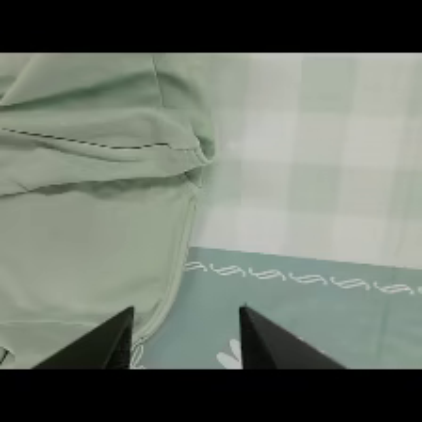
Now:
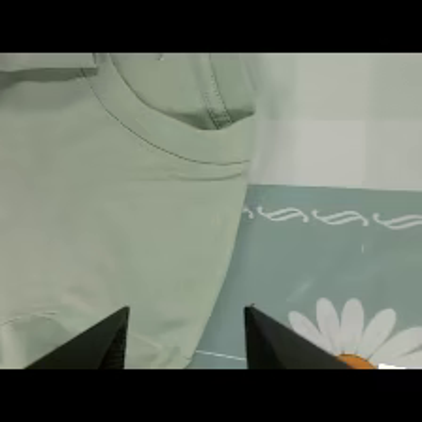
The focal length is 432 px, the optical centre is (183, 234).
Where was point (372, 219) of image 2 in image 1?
[288, 276]
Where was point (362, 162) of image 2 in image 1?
[282, 238]
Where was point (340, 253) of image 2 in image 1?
[266, 298]
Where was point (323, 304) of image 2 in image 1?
hidden
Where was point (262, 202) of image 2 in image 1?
[214, 261]
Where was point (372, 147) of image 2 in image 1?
[288, 229]
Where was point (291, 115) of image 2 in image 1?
[235, 204]
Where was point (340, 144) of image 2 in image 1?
[267, 225]
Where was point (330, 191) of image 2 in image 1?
[261, 256]
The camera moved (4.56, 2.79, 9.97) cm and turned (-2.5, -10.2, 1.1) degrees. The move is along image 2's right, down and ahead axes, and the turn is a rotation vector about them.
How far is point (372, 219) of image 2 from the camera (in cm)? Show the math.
Same point in image 1: (288, 276)
Lens distortion: small
Without the rotation = (288, 276) rotated by (2.5, 10.2, -1.1) degrees = (374, 256)
Parallax in y = 256 − 219 = 37 px
Pixels from centre = 256 − 234 = 22 px
Depth = (focal length × move down − pixels from centre × move ahead) ÷ parallax = (432 × 2.79 − 22 × 9.97) ÷ 37 = (1205.28 − 219.34) ÷ 37 = 985.94 ÷ 37 = 26.6 cm
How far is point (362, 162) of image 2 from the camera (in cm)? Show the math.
Same point in image 1: (282, 238)
Lens distortion: small
Without the rotation = (282, 238) rotated by (2.5, 10.2, -1.1) degrees = (367, 216)
Parallax in y = 216 − 162 = 54 px
Pixels from centre = 216 − 234 = -18 px
Depth = (focal length × move down − pixels from centre × move ahead) ÷ parallax = (432 × 2.79 − (-18) × 9.97) ÷ 54 = (1205.28 − (-179.46)) ÷ 54 = 1384.74 ÷ 54 = 25.6 cm
